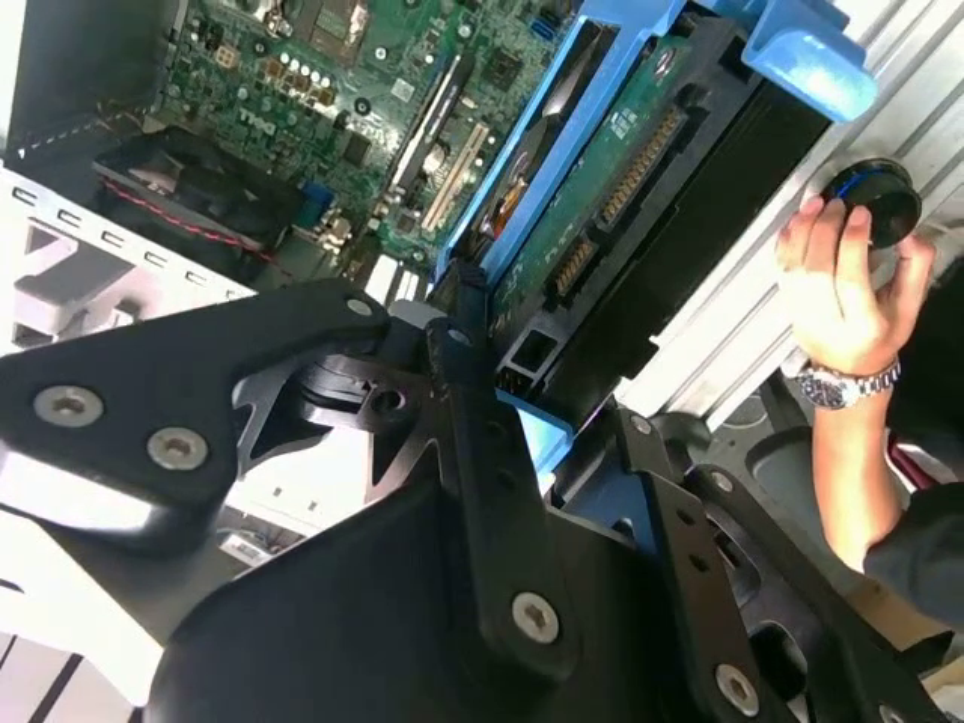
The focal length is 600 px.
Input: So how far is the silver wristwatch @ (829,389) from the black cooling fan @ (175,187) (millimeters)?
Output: about 515 mm
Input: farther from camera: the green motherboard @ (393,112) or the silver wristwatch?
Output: the silver wristwatch
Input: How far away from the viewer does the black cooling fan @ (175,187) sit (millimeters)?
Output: about 330 mm
